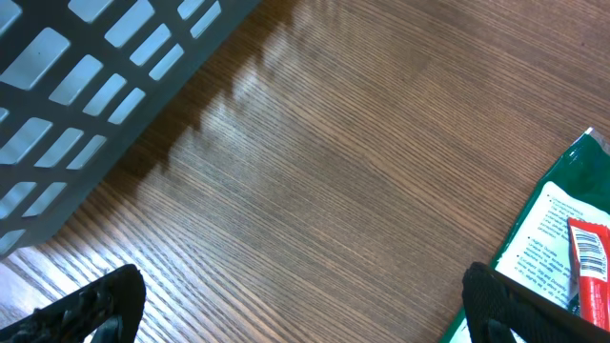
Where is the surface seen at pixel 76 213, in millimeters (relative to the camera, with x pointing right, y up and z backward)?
(-175, -32, -234)

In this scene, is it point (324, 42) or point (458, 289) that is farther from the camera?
point (324, 42)

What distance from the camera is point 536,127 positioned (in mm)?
231

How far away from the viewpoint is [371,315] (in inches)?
8.52

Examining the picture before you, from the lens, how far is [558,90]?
0.768 ft

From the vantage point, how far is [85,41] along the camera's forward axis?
139 millimetres

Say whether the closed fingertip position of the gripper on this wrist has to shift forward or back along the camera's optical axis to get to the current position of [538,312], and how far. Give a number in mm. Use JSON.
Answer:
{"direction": "back", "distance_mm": 29}

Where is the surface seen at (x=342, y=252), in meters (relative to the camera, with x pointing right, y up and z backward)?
(0.026, -0.057, -0.223)

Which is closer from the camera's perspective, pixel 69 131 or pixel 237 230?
pixel 69 131

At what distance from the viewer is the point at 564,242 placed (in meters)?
0.20

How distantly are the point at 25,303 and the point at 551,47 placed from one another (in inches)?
17.48

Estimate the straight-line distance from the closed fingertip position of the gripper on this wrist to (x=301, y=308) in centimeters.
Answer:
13.9

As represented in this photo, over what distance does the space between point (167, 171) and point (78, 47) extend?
11.3cm

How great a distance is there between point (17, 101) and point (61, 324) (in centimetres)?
11.8

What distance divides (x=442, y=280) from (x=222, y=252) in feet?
0.52

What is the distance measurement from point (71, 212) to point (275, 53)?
19.8 centimetres

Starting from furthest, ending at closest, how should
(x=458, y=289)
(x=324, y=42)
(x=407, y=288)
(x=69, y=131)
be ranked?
(x=324, y=42) > (x=407, y=288) > (x=69, y=131) > (x=458, y=289)

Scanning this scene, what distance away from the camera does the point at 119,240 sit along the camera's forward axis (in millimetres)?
230

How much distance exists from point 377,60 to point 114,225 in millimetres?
238

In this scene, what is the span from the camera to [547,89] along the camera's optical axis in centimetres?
23.5

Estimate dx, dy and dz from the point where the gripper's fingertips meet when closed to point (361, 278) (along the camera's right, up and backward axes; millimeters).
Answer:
(40, -42, -125)

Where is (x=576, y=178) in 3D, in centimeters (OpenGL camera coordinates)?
(19.1, -0.5, -21.6)

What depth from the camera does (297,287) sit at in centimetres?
22.1

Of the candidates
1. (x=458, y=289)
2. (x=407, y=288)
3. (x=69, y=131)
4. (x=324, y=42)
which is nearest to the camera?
(x=458, y=289)

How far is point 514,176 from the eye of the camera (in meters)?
0.23

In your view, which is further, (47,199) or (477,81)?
(477,81)

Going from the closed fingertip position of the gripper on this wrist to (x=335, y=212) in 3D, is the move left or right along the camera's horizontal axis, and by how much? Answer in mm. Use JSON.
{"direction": "right", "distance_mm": 23}
